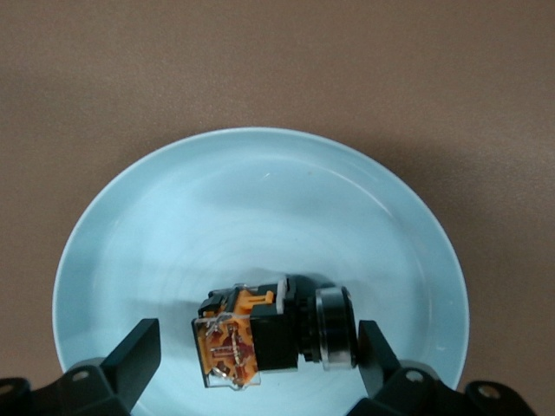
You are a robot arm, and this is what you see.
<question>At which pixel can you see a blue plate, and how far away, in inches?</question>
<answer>(260, 173), 5.9 in</answer>
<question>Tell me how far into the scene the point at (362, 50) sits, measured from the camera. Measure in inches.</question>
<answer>5.6</answer>
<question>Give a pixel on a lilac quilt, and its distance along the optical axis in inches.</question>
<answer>Lilac quilt not visible</answer>
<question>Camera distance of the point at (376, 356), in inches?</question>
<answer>4.8</answer>
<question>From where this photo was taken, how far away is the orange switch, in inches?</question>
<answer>5.4</answer>
